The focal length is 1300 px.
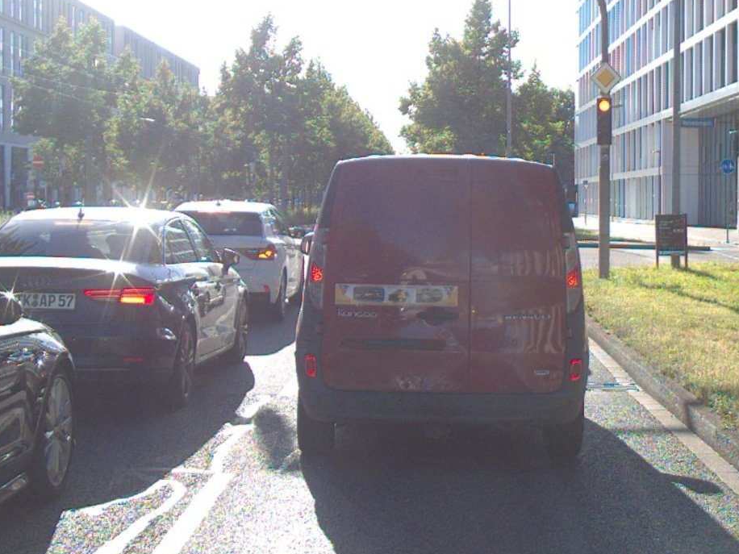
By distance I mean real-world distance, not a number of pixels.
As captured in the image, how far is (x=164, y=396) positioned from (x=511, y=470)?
10.2ft

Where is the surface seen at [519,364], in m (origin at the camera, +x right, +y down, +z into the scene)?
(0.86, 0.48, 7.44)

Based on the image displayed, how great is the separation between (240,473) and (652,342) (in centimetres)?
649

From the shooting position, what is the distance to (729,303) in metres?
18.0

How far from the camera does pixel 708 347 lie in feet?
40.1

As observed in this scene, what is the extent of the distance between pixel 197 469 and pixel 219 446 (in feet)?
2.36

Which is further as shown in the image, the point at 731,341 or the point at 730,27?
the point at 730,27

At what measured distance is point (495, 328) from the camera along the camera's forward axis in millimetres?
7474

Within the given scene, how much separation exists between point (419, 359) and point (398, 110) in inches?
2467

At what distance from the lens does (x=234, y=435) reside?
8679mm

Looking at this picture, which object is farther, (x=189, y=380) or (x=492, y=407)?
(x=189, y=380)

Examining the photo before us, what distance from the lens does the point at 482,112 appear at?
6594cm

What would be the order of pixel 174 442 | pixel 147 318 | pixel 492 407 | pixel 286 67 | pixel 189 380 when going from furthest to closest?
pixel 286 67 > pixel 189 380 > pixel 147 318 > pixel 174 442 > pixel 492 407

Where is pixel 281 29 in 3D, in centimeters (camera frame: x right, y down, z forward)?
(-472, -1259, 6935)

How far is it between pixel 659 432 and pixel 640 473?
4.97 feet

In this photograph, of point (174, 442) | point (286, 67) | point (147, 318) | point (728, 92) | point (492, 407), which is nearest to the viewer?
point (492, 407)

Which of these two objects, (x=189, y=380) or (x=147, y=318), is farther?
(x=189, y=380)

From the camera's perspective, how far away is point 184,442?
8.42 metres

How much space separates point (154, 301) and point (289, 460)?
76.9 inches

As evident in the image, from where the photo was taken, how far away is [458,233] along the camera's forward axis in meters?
7.45

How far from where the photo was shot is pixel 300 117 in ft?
225

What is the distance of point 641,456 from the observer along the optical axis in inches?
317

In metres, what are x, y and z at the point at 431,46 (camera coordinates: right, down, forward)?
(3.25, -11.68, 68.68)
